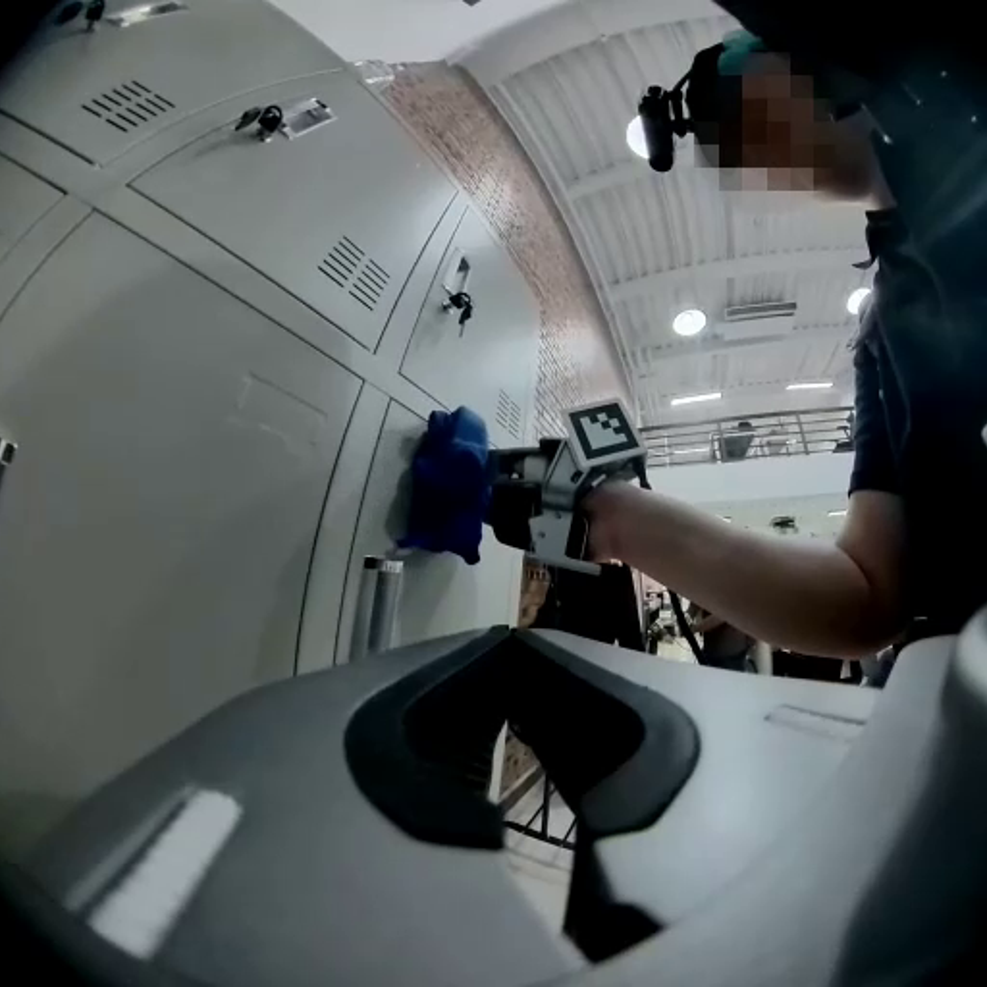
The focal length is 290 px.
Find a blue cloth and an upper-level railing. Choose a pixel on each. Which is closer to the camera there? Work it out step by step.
Blue cloth: at (452, 471), depth ≈ 26.0 cm
Upper-level railing: at (775, 426), depth ≈ 431.1 cm
Comparison: 26.0 < 431.1
Closer to the camera: blue cloth
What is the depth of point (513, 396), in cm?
48.1
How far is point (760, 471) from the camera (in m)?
4.15
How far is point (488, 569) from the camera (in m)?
0.37
